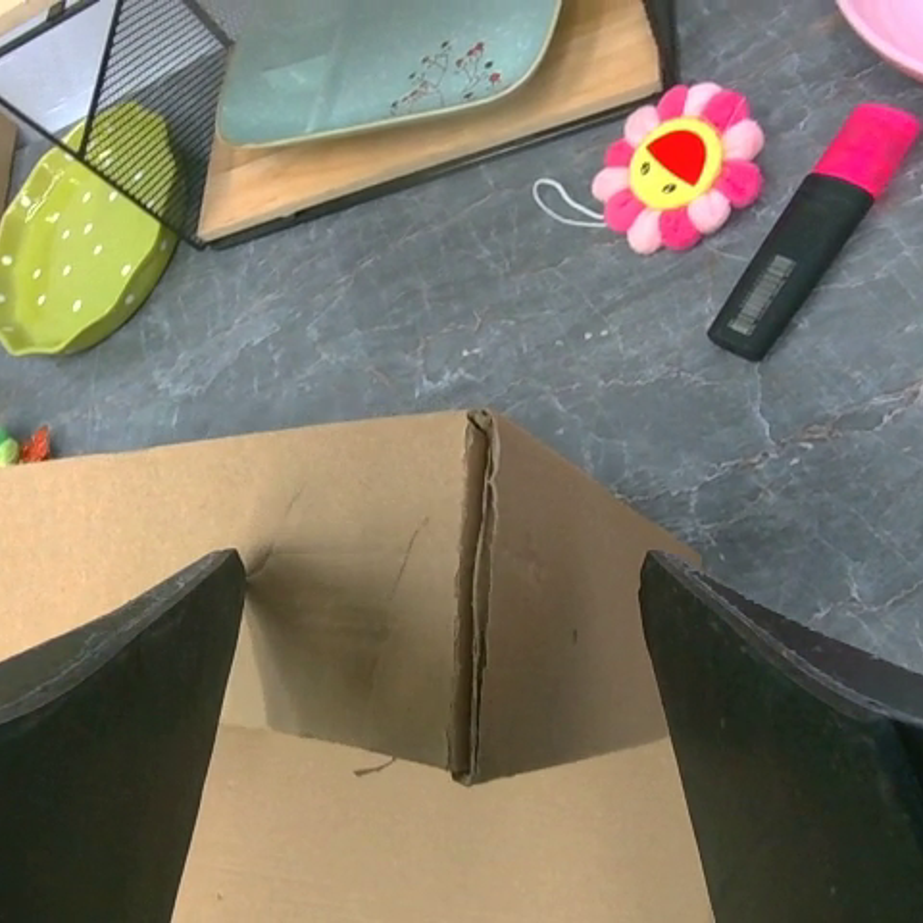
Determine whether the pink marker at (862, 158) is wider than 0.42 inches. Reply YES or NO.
YES
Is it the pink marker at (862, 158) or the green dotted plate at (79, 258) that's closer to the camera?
The pink marker
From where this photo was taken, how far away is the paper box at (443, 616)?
About 12.7 centimeters
